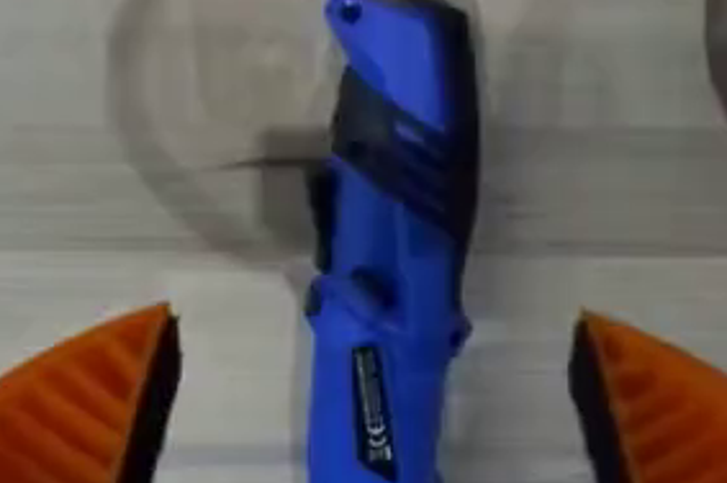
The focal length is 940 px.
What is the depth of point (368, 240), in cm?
29.9
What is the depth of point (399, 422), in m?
0.318
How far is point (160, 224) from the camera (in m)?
0.336
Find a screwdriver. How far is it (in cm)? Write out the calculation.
Pixel: (389, 368)
Edge pixels: (307, 290), (461, 301)
Apparent size = √((461 − 307)² + (301 − 290)²) = 154 px
True size ≈ 5.1 cm
Distance = focal length × true size ÷ apparent size = 940 × 5.1 ÷ 154 = 31.1 cm
